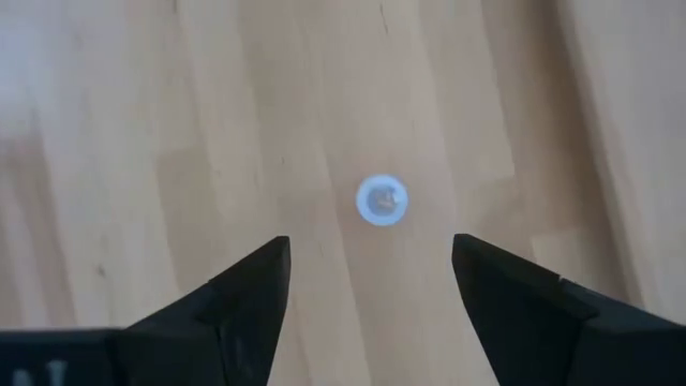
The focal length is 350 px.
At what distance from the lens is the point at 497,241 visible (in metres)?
0.264

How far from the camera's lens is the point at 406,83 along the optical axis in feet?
0.887

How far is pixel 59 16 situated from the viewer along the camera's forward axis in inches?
11.68

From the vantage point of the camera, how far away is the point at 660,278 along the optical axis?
211mm

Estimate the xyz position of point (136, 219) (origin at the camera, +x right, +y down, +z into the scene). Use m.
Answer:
(-0.171, 0.024, 0.291)

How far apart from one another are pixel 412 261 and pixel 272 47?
0.204 metres

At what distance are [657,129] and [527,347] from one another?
0.223 metres

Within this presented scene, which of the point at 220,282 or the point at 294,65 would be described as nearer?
the point at 220,282

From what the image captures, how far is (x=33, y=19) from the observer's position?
299 millimetres

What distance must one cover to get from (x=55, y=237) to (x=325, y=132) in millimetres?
253

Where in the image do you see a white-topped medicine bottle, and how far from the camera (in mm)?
[383,201], 250 mm

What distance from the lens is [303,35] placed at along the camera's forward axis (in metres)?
0.278

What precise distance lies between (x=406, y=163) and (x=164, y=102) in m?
0.206

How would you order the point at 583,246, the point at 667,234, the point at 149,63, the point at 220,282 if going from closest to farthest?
the point at 220,282 → the point at 667,234 → the point at 583,246 → the point at 149,63

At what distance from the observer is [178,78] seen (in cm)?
28.7

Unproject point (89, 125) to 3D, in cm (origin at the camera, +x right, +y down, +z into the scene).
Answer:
(-21.4, -5.6, 29.5)

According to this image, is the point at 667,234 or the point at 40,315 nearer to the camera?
the point at 667,234

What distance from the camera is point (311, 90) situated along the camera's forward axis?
27.7cm
